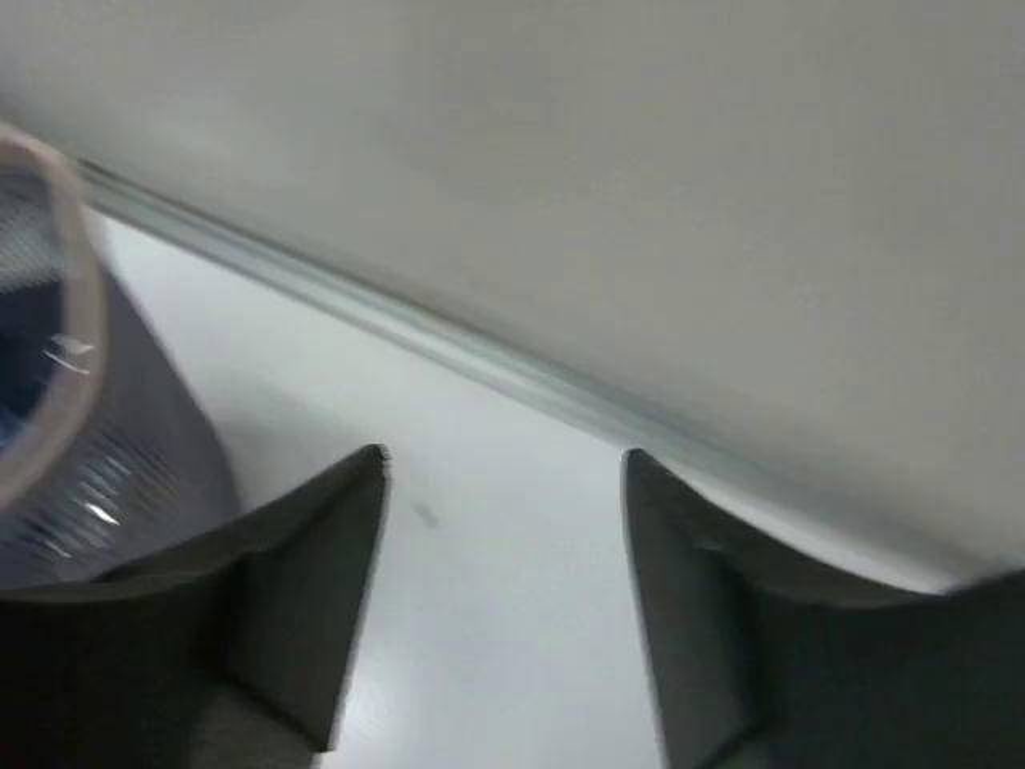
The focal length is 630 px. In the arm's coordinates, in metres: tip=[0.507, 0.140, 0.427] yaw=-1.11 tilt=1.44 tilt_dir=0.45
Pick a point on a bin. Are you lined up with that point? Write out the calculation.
Bin: at (120, 467)
Going straight down, the gripper lands at: (483, 684)
Offset right in the image ≈ -0.182 m
Offset up in the image ≈ 0.063 m
Image right, in the arm's axes = (cos(yaw), sin(yaw)) = (cos(-1.11), sin(-1.11)) = (0.445, -0.896)
Image up, in the arm's axes = (-sin(yaw), cos(yaw)) = (0.896, 0.445)
Move = offset right × image right + offset up × image up = -0.182 × (0.445, -0.896) + 0.063 × (0.896, 0.445) = (-0.025, 0.191) m
Target = tip + move = (0.507, 0.140) + (-0.025, 0.191) = (0.482, 0.331) m
Distance to move = √((-0.025)² + 0.191²) = 0.193 m
Lined up (within 0.02 m)? 0.193 ≥ 0.02, so no
